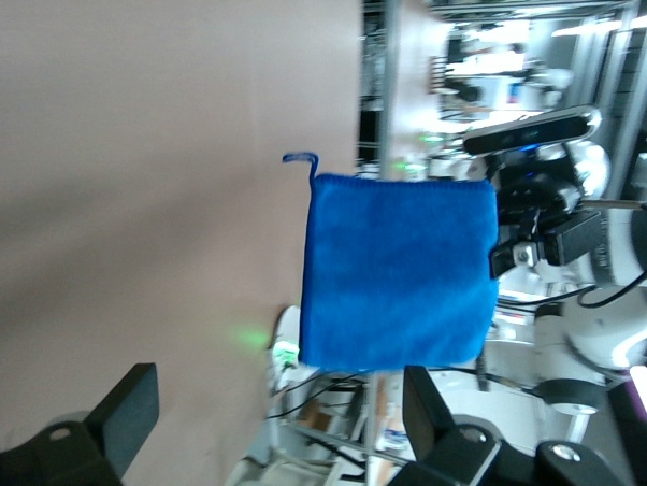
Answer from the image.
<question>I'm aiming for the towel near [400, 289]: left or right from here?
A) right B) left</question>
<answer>A)</answer>
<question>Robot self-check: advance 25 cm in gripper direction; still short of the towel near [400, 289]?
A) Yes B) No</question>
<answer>B)</answer>
